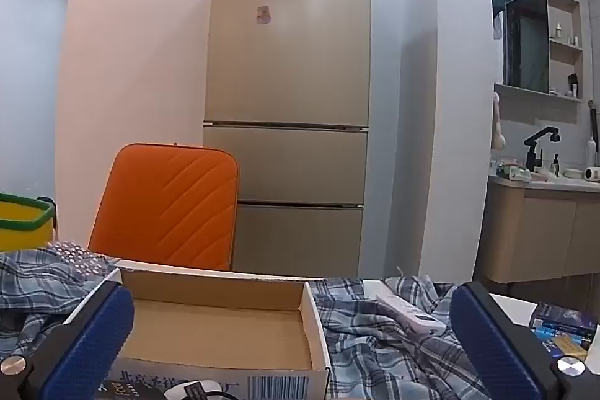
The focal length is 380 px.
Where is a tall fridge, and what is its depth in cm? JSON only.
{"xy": [287, 50], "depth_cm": 112.8}
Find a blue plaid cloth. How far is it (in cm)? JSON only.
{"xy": [36, 293], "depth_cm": 34.0}
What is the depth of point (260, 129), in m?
1.155
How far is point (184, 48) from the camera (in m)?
1.612
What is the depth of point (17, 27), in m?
2.419
